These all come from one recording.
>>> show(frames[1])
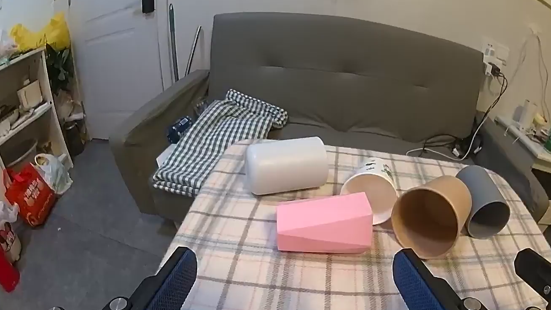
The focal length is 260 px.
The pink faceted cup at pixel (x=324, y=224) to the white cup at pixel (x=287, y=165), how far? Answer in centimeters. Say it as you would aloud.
Eleven centimetres
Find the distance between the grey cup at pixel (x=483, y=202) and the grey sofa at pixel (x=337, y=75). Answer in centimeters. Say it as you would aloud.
Seventy-nine centimetres
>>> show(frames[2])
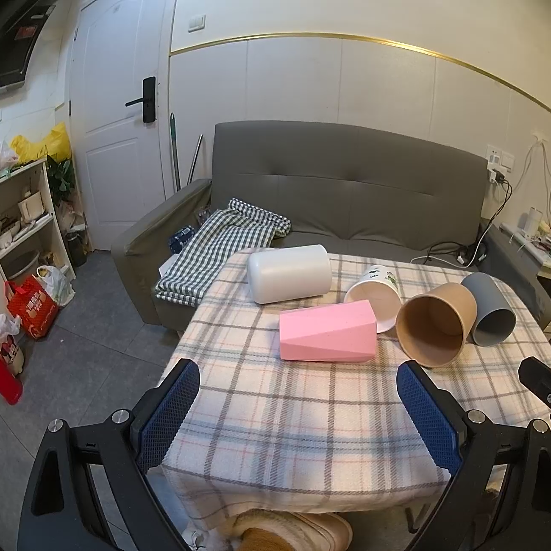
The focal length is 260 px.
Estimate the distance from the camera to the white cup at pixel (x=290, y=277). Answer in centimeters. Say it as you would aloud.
Thirty-three centimetres
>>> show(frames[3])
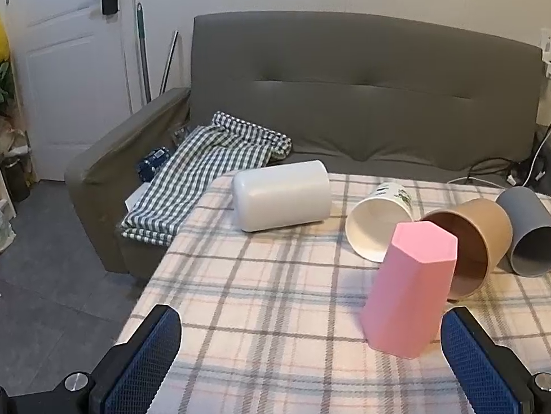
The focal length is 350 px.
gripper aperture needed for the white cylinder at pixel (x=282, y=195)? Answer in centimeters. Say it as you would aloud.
Seven centimetres
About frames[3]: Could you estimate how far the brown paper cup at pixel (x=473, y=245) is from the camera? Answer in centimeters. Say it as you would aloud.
Thirty-six centimetres
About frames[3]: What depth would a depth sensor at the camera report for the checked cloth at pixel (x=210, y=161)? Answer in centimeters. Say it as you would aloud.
Eighty-eight centimetres
